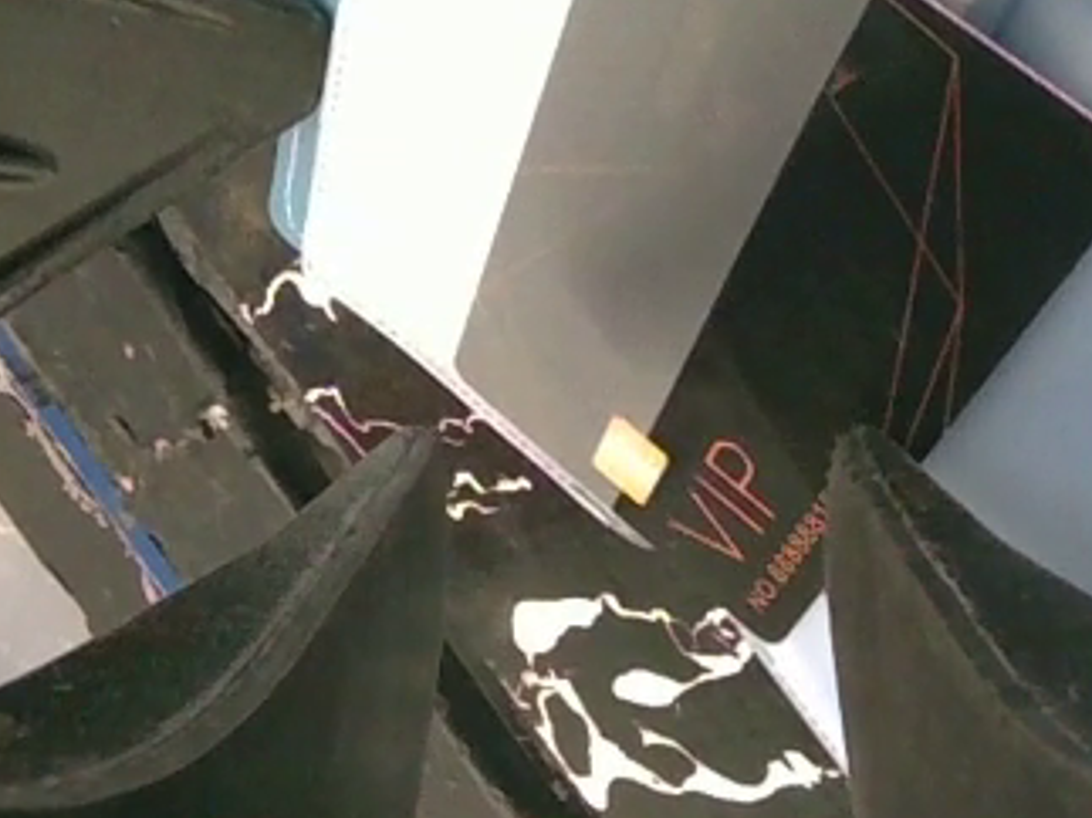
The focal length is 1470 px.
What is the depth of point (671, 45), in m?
0.140
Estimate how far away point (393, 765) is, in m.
0.119
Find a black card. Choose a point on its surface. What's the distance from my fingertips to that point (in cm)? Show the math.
Where the fingertips would meet: pixel (633, 450), depth ≈ 14.9 cm
Black card: pixel (813, 194), depth ≈ 13.7 cm
Ahead = object depth − fingertip depth = 13.7 − 14.9 = -1.2 cm
Right of the fingertips ≈ 1.7 cm
Down from the fingertips ≈ -2.5 cm
Total distance = √(ahead² + right² + down²) = √((-1.2)² + 1.7² + (-2.5)²) = 3.3 cm
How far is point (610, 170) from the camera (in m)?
0.152
